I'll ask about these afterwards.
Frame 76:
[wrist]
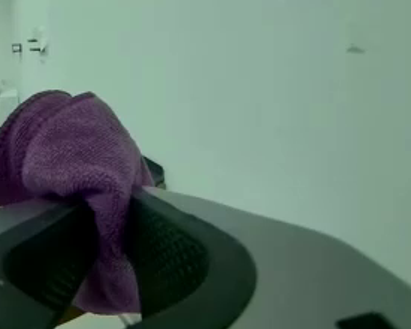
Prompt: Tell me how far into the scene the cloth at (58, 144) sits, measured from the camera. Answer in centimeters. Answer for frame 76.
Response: 8.4 centimetres

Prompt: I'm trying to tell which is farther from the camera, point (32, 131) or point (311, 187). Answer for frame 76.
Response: point (311, 187)

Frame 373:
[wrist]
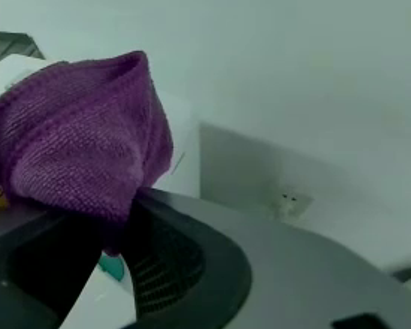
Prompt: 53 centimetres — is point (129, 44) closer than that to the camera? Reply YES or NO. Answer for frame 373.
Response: YES

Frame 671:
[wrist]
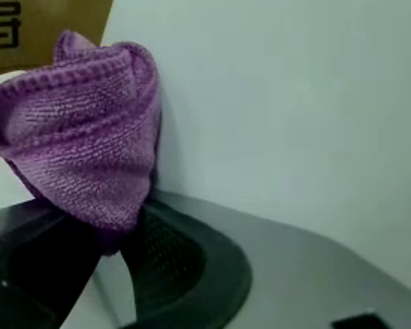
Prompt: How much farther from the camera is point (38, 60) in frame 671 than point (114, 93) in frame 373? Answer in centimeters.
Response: 11.0 centimetres

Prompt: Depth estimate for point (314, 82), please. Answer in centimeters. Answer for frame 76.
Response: 37.7 centimetres

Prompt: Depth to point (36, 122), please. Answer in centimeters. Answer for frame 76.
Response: 8.1 centimetres

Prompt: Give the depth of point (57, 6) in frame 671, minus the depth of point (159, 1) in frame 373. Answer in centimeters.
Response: -6.3 centimetres

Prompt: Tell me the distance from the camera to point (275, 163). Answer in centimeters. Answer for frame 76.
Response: 47.4 centimetres

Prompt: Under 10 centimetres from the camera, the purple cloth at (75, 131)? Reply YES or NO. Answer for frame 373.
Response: YES

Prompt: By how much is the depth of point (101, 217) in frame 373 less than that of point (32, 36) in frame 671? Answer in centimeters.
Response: 8.0 centimetres

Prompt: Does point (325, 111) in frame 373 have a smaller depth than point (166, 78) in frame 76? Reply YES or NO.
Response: YES

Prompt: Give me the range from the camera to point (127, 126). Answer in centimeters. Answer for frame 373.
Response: 9.7 centimetres

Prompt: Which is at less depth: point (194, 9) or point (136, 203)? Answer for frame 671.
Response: point (194, 9)

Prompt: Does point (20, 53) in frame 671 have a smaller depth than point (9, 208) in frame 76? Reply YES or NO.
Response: NO

